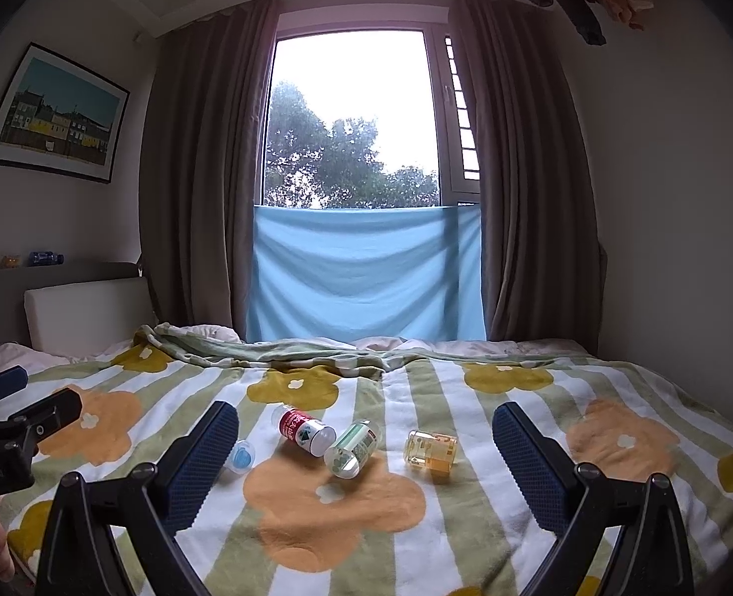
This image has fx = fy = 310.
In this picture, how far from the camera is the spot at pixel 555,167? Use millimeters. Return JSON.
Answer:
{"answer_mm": 1082}
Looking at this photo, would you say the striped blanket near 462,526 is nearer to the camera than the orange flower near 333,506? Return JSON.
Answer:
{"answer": true}
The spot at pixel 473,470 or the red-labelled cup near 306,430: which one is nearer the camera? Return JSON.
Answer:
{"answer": "spot at pixel 473,470"}
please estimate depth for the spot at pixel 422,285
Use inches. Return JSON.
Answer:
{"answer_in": 52.8}
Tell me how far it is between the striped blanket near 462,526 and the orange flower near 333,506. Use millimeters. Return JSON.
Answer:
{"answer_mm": 179}
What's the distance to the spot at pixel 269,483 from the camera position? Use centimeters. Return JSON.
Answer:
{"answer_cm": 39.4}
